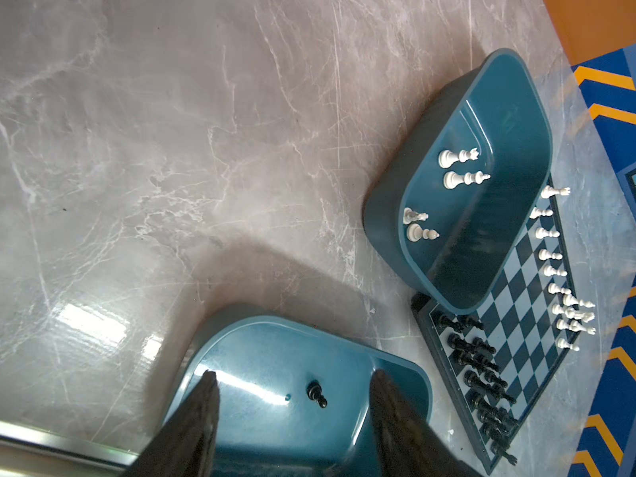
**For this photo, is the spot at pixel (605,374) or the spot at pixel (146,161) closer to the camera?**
The spot at pixel (146,161)

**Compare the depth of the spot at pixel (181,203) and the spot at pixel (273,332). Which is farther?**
The spot at pixel (273,332)

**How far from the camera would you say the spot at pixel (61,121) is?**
16.5 centimetres

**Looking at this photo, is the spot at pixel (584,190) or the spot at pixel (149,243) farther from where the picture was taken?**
The spot at pixel (584,190)

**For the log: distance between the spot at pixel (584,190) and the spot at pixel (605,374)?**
47.8 centimetres

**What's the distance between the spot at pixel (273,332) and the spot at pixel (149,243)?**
13.3 centimetres

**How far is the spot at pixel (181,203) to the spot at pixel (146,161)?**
3.8 centimetres

